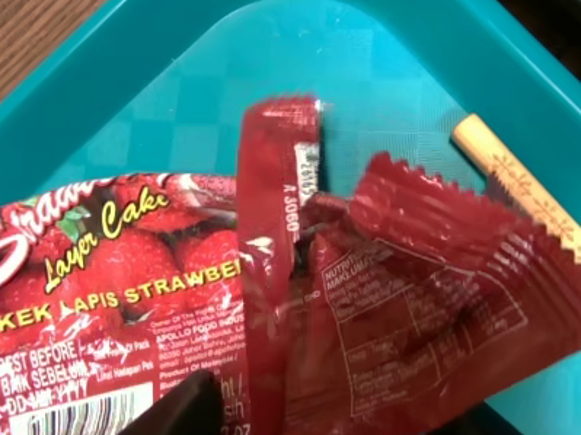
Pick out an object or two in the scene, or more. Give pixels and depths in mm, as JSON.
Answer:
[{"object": "shiny red snack wrapper", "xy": [340, 284], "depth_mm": 83}, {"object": "teal serving tray", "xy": [469, 95], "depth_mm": 105}]

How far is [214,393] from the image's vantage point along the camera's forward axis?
91mm

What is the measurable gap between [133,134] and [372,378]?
0.09m

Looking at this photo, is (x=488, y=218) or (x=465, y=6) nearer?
(x=488, y=218)

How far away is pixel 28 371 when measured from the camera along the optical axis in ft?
0.33

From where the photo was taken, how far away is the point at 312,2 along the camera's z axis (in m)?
0.12

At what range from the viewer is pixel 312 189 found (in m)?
0.09

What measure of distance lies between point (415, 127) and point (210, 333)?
6.5 centimetres

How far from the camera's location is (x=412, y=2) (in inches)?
4.15

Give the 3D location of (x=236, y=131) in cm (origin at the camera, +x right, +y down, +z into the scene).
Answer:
(-1.3, -2.2, 12.2)

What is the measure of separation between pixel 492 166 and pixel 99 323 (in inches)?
3.52

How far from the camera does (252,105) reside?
12.1cm

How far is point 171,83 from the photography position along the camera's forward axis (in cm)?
12.8

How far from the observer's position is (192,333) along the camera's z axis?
0.316 feet

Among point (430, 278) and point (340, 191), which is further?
point (340, 191)

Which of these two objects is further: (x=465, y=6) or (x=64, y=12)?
(x=64, y=12)

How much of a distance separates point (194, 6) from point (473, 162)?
3.10 inches

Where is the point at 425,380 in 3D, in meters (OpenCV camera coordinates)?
(0.022, 0.026, 0.074)
